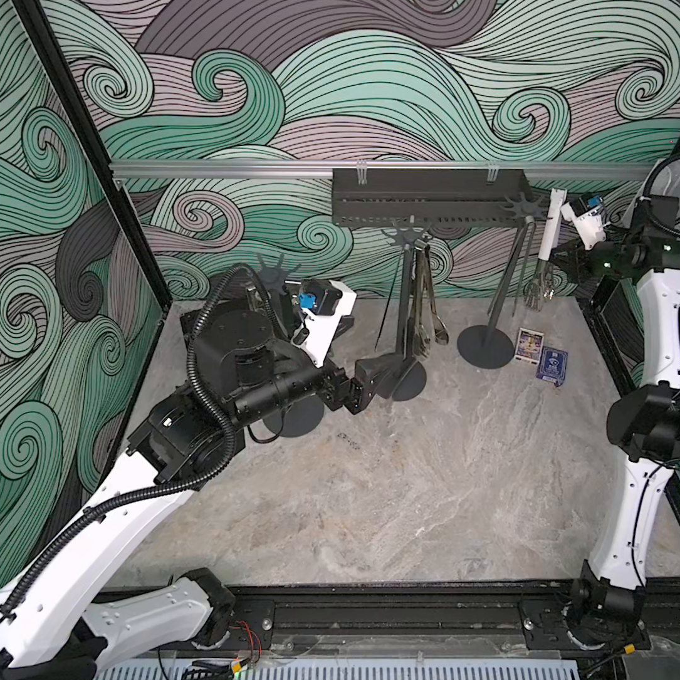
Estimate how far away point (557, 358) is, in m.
1.09
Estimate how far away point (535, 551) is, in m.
0.83
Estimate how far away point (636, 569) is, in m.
0.64
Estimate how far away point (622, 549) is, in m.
0.64
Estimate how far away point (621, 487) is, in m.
0.64
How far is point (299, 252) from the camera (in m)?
1.17
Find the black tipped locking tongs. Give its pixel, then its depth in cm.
(422, 254), 75.2 cm
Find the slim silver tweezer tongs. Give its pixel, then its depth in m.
(543, 280), 0.877 m
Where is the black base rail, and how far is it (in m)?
(575, 607), 0.676 m
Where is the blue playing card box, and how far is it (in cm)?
(552, 365), 107.7 cm
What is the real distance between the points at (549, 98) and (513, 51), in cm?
11.6
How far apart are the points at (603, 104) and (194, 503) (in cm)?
111.1
